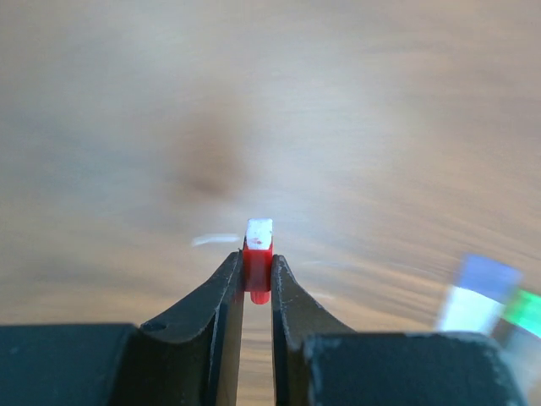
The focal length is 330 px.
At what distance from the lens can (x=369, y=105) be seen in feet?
0.748

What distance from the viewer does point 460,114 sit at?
249 millimetres

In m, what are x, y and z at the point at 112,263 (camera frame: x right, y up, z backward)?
(-0.107, -0.037, -0.213)

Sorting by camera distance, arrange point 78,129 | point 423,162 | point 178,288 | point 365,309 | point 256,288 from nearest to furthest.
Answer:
1. point 256,288
2. point 78,129
3. point 178,288
4. point 423,162
5. point 365,309

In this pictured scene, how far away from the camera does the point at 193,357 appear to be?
0.162 ft

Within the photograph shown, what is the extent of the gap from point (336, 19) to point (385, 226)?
0.151 m

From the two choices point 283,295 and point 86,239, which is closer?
point 283,295

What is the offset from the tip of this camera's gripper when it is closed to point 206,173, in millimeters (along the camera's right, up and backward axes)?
(-36, 45, -64)

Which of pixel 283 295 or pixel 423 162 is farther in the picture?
pixel 423 162

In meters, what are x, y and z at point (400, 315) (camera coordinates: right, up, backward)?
(0.110, -0.097, -0.290)

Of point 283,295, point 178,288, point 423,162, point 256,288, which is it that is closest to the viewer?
point 283,295

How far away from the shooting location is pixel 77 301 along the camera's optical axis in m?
0.214

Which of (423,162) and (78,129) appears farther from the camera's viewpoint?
(423,162)

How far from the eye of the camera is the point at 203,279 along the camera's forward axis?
0.762 ft

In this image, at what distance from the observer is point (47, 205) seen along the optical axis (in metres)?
0.194

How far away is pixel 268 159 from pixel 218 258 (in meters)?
0.077

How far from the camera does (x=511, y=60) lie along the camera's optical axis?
0.247 metres

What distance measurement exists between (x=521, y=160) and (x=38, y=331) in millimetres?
341

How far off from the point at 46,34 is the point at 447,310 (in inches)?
14.26

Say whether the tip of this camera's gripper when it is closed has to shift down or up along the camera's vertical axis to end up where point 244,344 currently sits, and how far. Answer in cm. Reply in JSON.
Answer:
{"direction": "down", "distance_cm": 8.4}

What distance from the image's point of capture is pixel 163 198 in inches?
8.26

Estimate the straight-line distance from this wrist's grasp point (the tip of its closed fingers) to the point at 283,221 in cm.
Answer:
8.9

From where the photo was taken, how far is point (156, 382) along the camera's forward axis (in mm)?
44

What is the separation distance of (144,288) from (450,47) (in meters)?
0.271

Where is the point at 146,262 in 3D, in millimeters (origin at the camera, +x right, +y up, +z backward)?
(-86, -38, -219)

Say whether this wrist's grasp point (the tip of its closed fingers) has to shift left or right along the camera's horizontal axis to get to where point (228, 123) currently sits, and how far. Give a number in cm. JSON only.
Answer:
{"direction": "left", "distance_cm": 2.2}

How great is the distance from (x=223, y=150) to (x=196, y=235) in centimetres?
6.0
